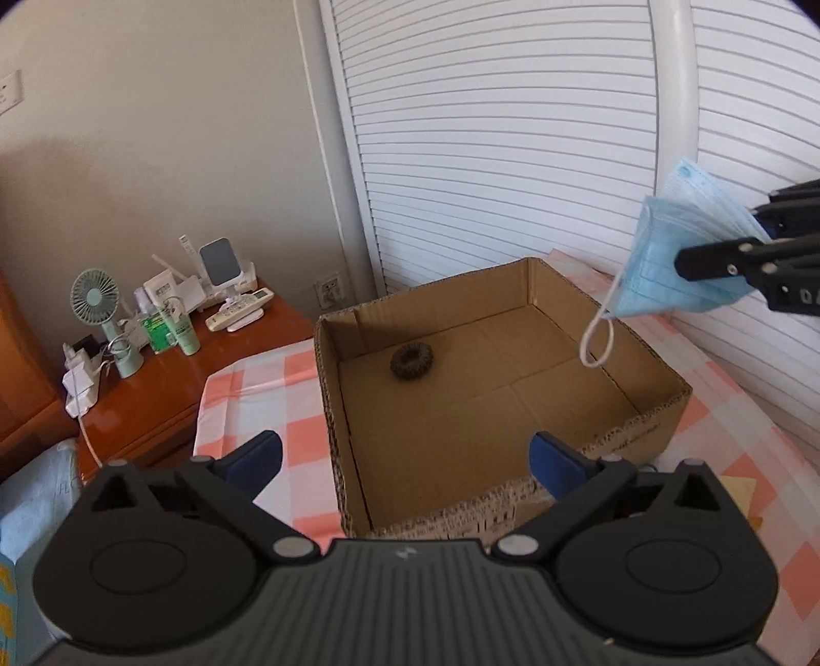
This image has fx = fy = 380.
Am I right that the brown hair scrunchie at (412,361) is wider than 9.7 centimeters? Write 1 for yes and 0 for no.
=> 0
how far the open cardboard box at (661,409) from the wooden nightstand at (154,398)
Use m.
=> 0.667
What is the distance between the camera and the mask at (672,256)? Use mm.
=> 168
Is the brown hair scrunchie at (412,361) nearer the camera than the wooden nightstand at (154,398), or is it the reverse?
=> brown hair scrunchie
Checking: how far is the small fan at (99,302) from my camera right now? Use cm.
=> 52.8
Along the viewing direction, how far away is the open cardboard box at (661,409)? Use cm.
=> 21.2
